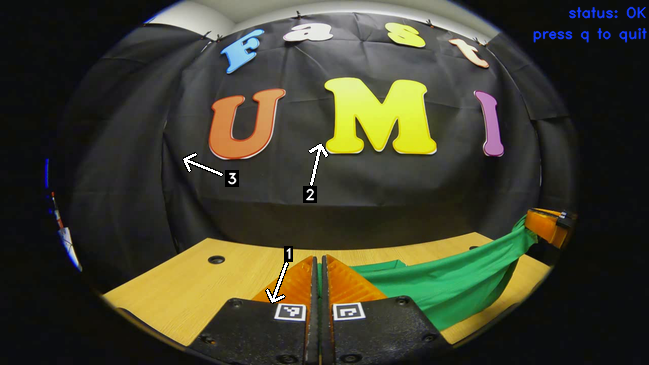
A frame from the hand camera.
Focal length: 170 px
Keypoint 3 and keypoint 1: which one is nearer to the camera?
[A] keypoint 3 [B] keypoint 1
B
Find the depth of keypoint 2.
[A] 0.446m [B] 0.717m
A
